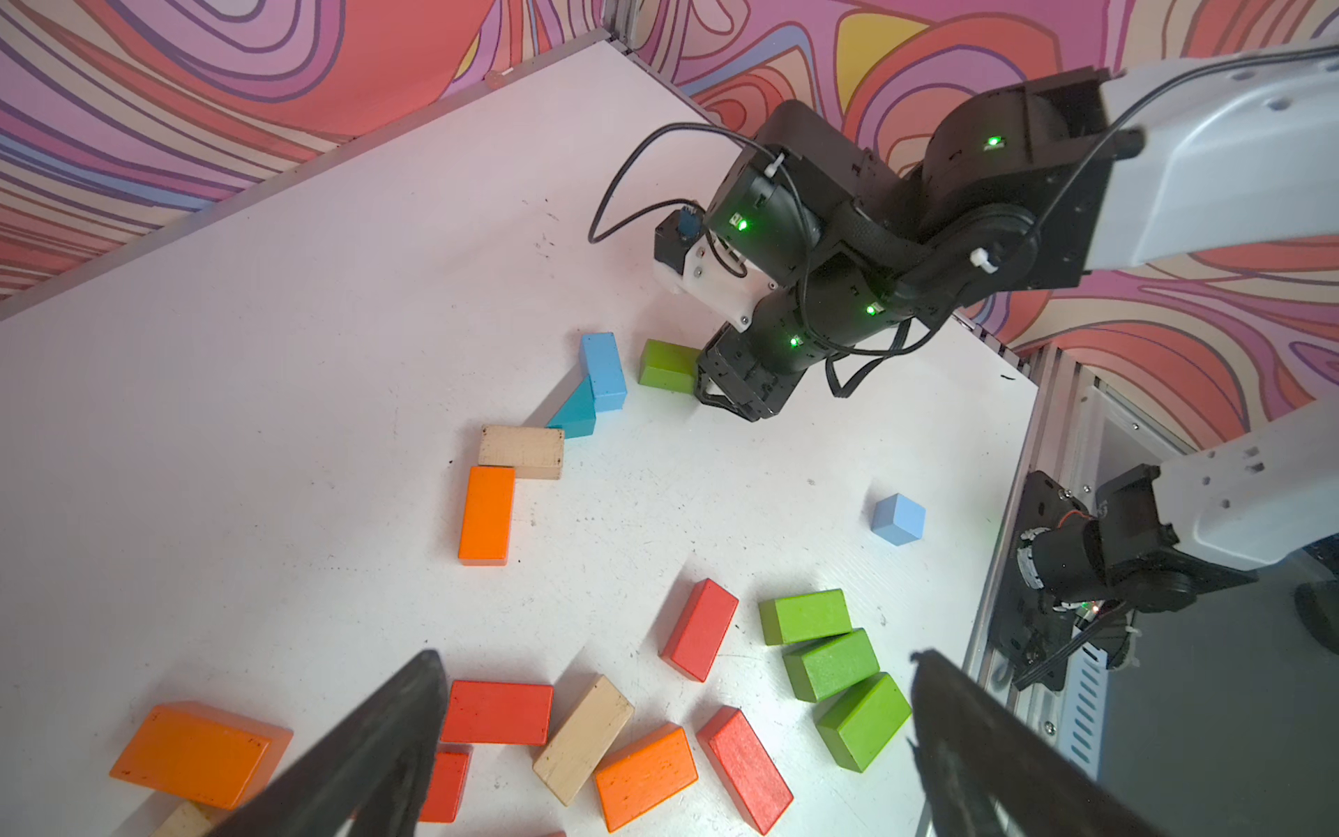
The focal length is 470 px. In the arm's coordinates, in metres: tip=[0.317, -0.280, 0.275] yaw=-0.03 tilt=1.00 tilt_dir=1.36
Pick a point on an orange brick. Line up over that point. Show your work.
Orange brick: at (648, 771)
Going straight down, the gripper lands at: (567, 682)
Offset right in the image ≈ 0.051 m
Offset up in the image ≈ -0.044 m
Image right, in the arm's axes = (cos(yaw), sin(yaw)) = (cos(-0.03), sin(-0.03)) = (1.000, -0.030)
Image up, in the arm's axes = (-sin(yaw), cos(yaw)) = (0.030, 1.000)
Move = offset right × image right + offset up × image up = 0.051 × (1.000, -0.030) + (-0.044) × (0.030, 1.000) = (0.050, -0.046) m
Goal = tip + move = (0.317, -0.280) + (0.050, -0.046) = (0.367, -0.326) m
Distance to move = √(0.050² + (-0.046)²) = 0.068 m
Already lined up (within 0.02 m)? 0.068 ≥ 0.02, so no
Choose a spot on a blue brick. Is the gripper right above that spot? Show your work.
Blue brick: at (899, 515)
Going straight down, the gripper lands at: (567, 682)
Offset right in the image ≈ 0.268 m
Offset up in the image ≈ 0.119 m
Image right, in the arm's axes = (cos(yaw), sin(yaw)) = (cos(-0.03), sin(-0.03)) = (1.000, -0.030)
Image up, in the arm's axes = (-sin(yaw), cos(yaw)) = (0.030, 1.000)
Move = offset right × image right + offset up × image up = 0.268 × (1.000, -0.030) + 0.119 × (0.030, 1.000) = (0.272, 0.111) m
Goal = tip + move = (0.317, -0.280) + (0.272, 0.111) = (0.589, -0.169) m
Distance to move = √(0.272² + 0.111²) = 0.294 m
Lined up (within 0.02 m)? 0.294 ≥ 0.02, so no
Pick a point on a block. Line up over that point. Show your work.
Block: at (202, 754)
Going straight down, the gripper lands at: (567, 682)
Offset right in the image ≈ -0.179 m
Offset up in the image ≈ -0.030 m
Image right, in the arm's axes = (cos(yaw), sin(yaw)) = (cos(-0.03), sin(-0.03)) = (1.000, -0.030)
Image up, in the arm's axes = (-sin(yaw), cos(yaw)) = (0.030, 1.000)
Move = offset right × image right + offset up × image up = -0.179 × (1.000, -0.030) + (-0.030) × (0.030, 1.000) = (-0.180, -0.025) m
Goal = tip + move = (0.317, -0.280) + (-0.180, -0.025) = (0.137, -0.305) m
Distance to move = √((-0.180)² + (-0.025)²) = 0.182 m
Already lined up (within 0.02 m)? 0.182 ≥ 0.02, so no
